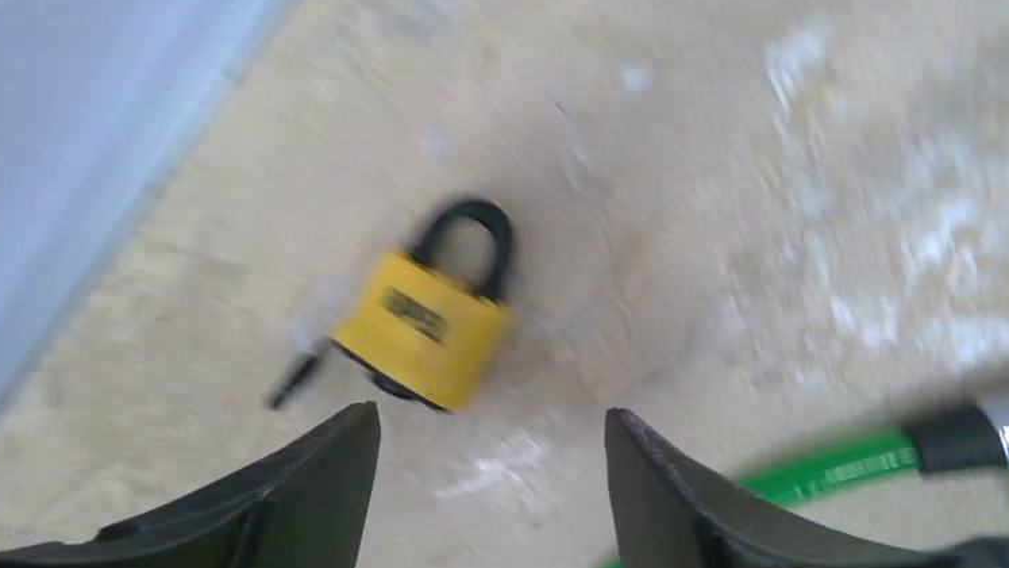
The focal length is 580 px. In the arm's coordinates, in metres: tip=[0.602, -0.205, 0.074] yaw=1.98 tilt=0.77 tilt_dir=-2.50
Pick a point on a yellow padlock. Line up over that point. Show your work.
Yellow padlock: at (422, 327)
Spot straight below the gripper: (530, 377)
Offset right in the image ≈ -0.029 m
Offset up in the image ≈ 0.019 m
Image right, in the arm's axes = (cos(yaw), sin(yaw)) = (cos(1.98), sin(1.98)) = (-0.398, 0.917)
Image up, in the arm's axes = (-sin(yaw), cos(yaw)) = (-0.917, -0.398)
Move = offset right * image right + offset up * image up = -0.029 * (-0.398, 0.917) + 0.019 * (-0.917, -0.398) = (-0.006, -0.034) m
Goal = tip + move = (0.602, -0.205) + (-0.006, -0.034) = (0.596, -0.239) m
Length of the move = sqrt((-0.006)^2 + (-0.034)^2) = 0.035 m
Lined up before the move (within 0.02 m)? 0.035 >= 0.02, so no
